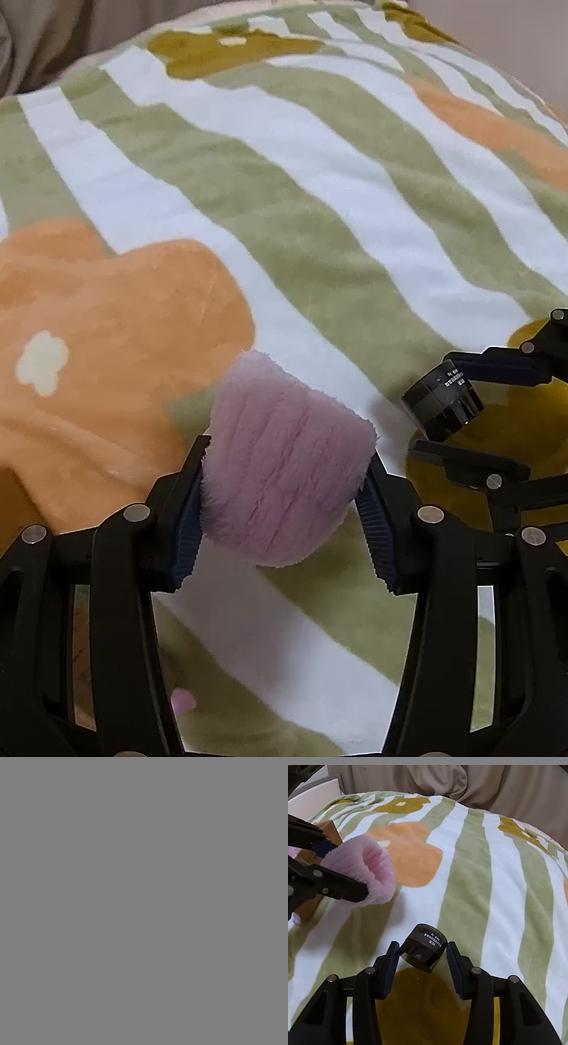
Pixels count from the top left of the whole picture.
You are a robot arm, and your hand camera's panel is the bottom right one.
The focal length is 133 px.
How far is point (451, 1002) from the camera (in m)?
0.12
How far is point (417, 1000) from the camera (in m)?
0.12
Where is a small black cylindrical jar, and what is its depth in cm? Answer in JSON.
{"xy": [423, 948], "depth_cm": 10.2}
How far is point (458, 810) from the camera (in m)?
0.42
